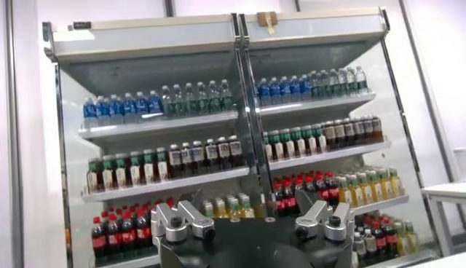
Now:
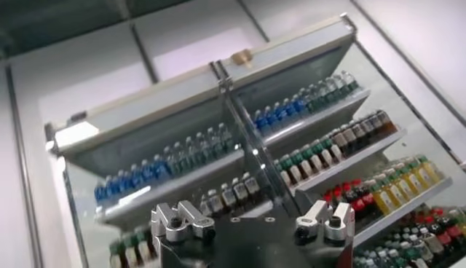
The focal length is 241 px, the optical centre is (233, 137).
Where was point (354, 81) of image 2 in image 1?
[364, 80]
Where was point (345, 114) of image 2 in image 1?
[343, 109]
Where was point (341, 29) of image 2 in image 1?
[374, 23]
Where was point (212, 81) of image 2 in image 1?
[228, 35]
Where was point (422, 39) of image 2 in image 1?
[445, 59]
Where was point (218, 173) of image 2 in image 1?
[208, 126]
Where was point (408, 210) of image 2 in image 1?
[362, 212]
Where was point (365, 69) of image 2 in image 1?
[380, 73]
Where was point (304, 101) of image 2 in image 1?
[311, 84]
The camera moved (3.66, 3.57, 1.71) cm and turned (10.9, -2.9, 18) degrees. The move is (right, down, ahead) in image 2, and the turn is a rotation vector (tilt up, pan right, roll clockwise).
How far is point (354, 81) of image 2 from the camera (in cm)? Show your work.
Match in image 1: (364, 80)
Lens distortion: small
With the camera's turn undone = (364, 80) rotated by (-10.9, 2.9, -18) degrees = (357, 87)
Disparity in y = 87 - 81 = 6 px, too small to triangulate
Depth by eye ≈ 168.2 cm
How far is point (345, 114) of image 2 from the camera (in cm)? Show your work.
Match in image 1: (343, 109)
Lens distortion: small
With the camera's turn undone = (343, 109) rotated by (-10.9, 2.9, -18) degrees = (349, 119)
Disparity in y = 119 - 114 = 5 px, too small to triangulate
Depth by eye ≈ 177.2 cm
